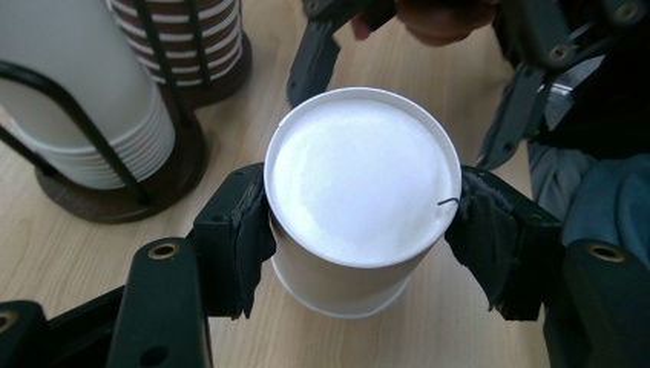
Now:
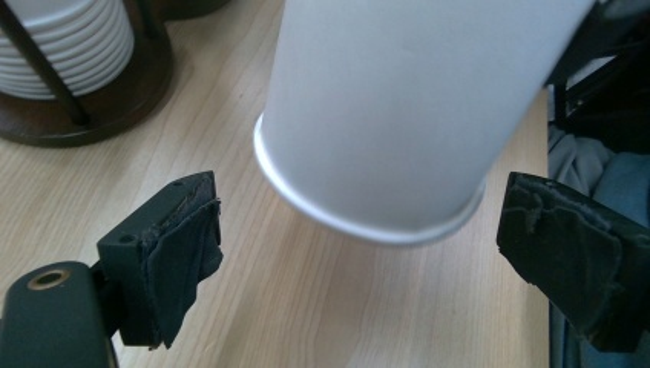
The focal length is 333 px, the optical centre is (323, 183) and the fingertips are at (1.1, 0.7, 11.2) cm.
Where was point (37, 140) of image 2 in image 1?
[114, 219]
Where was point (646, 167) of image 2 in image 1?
[616, 174]
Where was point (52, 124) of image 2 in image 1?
[123, 206]
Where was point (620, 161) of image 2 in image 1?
[595, 170]
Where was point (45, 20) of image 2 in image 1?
[122, 138]
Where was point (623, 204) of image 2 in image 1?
[592, 212]
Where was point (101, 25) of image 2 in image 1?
[155, 130]
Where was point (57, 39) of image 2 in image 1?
[129, 147]
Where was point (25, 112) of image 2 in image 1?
[104, 200]
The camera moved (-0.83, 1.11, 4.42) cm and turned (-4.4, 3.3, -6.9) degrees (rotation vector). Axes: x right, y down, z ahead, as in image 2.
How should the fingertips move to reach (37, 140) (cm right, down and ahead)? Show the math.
Match in image 1: (114, 219)
Lens distortion: small
With the camera's turn undone = (114, 219) rotated by (4.4, -3.3, 6.9) degrees = (85, 167)
Shift in x = 85 - 37 = 48 px
Pixels from centre = 85 - 323 = -238 px
Depth = (focal length × move right - pixels from centre × move ahead) / shift = (333 × (-0.83) - (-238) × 4.42) / 48 = (-276.39 - (-1051.96)) / 48 = 775.57 / 48 = 16.2 cm
Right of the camera ≈ -14.1 cm
Down from the camera ≈ -2.1 cm
Offset = (right, down, depth) - fingertips = (-14.1, -2.1, 16.2) - (1.1, 0.7, 11.2) = (-15.2, -2.8, 5.0) cm
Would closing now pinch that exact spot? no
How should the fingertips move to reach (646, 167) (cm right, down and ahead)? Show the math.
Match in image 1: (616, 174)
Lens distortion: small
With the camera's turn undone = (616, 174) rotated by (4.4, -3.3, 6.9) degrees = (584, 182)
Shift in x = 584 - 646 = -62 px
Pixels from centre = 584 - 323 = 261 px
Depth = (focal length × move right - pixels from centre × move ahead) / shift = (333 × (-0.83) - 261 × 4.42) / (-62) = (-276.39 - 1153.62) / (-62) = -1430.01 / (-62) = 23.1 cm
Right of the camera ≈ 22.6 cm
Down from the camera ≈ -1.1 cm
Offset = (right, down, depth) - fingertips = (22.6, -1.1, 23.1) - (1.1, 0.7, 11.2) = (21.5, -1.8, 11.9) cm
Would closing now pinch that exact spot? no
